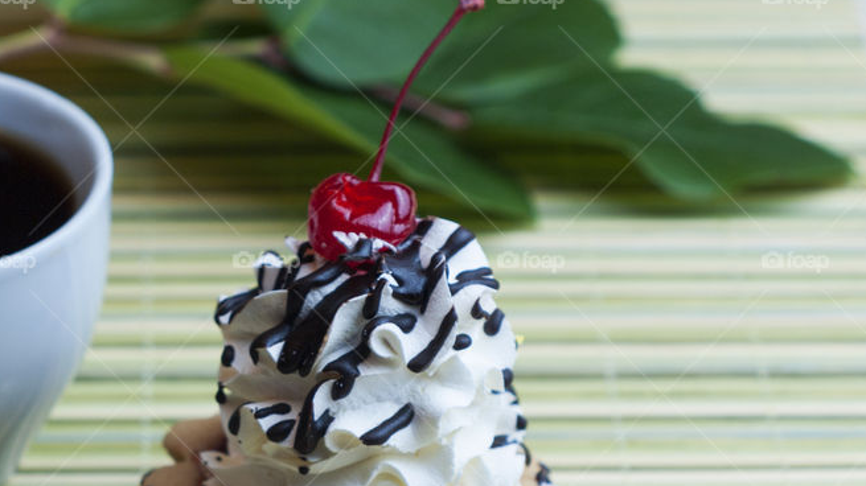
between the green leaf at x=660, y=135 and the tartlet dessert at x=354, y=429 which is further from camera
the green leaf

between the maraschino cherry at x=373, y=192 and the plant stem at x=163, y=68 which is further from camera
the plant stem

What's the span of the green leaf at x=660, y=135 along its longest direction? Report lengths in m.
0.083m

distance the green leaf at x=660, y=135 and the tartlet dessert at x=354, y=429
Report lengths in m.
0.141m

